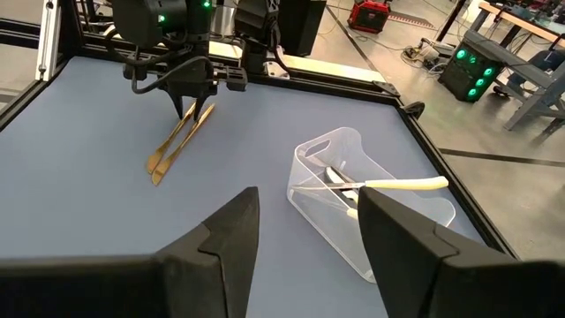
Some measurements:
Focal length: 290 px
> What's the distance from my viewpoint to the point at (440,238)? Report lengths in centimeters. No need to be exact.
7 centimeters.
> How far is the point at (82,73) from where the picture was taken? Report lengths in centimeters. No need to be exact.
54 centimeters.
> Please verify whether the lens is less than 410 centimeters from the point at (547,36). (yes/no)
Yes.
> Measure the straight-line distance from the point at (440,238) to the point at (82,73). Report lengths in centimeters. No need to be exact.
65 centimeters.
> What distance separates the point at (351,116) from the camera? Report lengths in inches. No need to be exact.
25 inches.
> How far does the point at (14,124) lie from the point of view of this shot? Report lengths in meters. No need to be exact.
0.41 meters.
